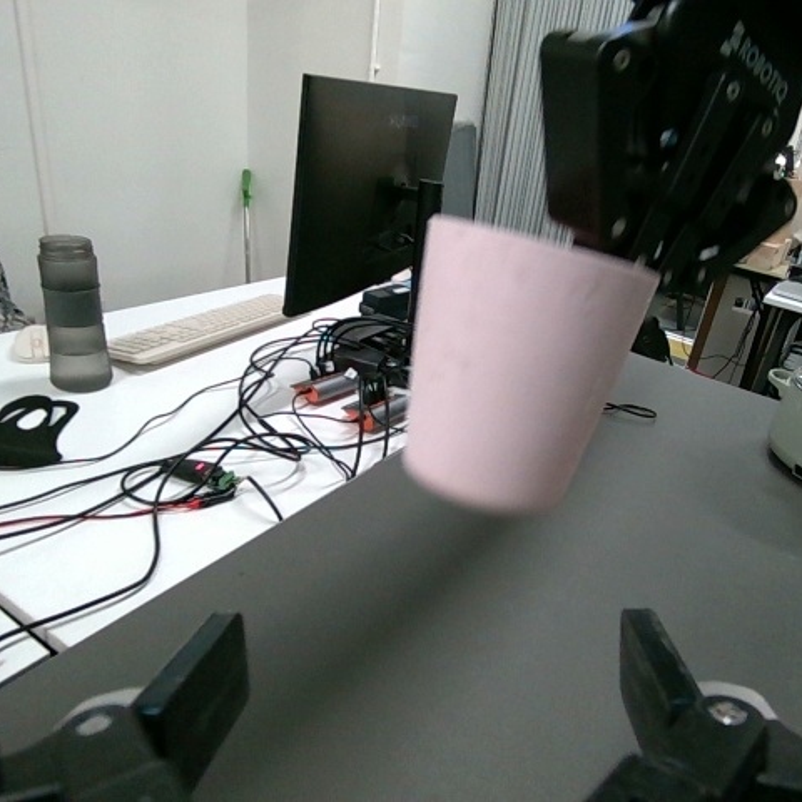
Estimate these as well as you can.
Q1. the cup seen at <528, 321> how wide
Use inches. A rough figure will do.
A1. 3 inches

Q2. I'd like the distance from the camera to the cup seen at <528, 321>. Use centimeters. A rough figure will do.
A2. 20 centimeters

